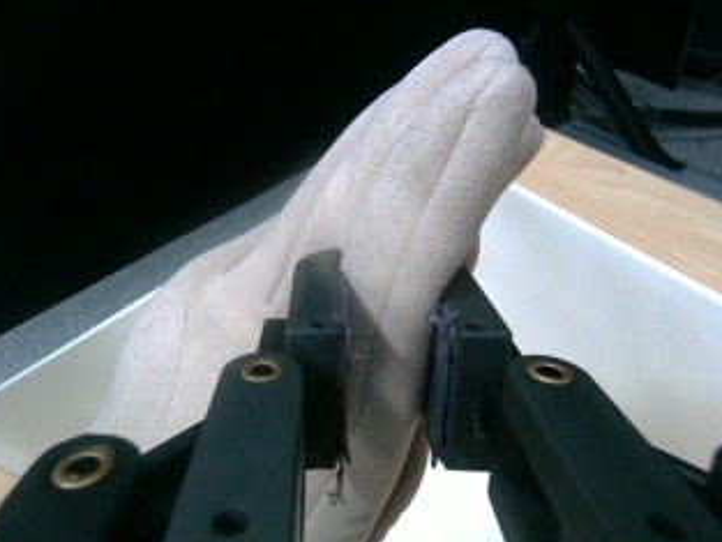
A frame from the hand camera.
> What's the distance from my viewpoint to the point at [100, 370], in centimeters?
25.7 centimeters
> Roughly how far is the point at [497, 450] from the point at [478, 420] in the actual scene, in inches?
0.2 inches
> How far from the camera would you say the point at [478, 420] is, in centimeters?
8.0 centimeters
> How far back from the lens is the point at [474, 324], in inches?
3.1 inches
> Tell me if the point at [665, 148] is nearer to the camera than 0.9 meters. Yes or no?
No
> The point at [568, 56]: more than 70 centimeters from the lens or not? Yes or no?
Yes
